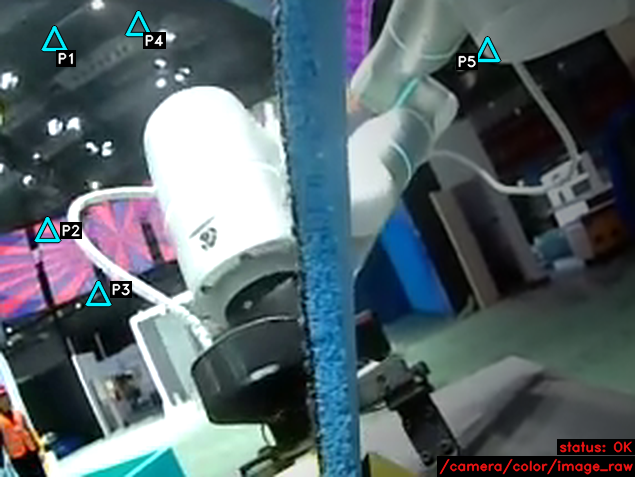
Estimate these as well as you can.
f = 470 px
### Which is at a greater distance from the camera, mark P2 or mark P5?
mark P2

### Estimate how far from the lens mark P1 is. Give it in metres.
4.47 metres

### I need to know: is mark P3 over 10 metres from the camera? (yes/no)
no

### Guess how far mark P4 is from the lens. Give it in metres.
4.87 metres

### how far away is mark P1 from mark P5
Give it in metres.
5.65 metres

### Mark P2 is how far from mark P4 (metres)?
3.43 metres

